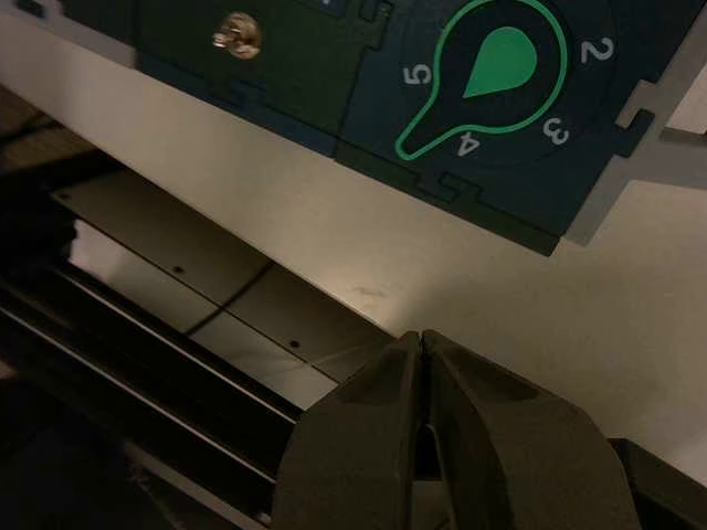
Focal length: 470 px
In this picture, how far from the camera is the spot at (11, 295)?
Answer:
37.9 cm
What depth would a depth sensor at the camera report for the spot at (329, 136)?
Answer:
19.7 cm
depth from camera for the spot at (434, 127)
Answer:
15.8 cm
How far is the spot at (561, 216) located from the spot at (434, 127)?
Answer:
6.2 cm
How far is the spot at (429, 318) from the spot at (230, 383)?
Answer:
18.2 cm
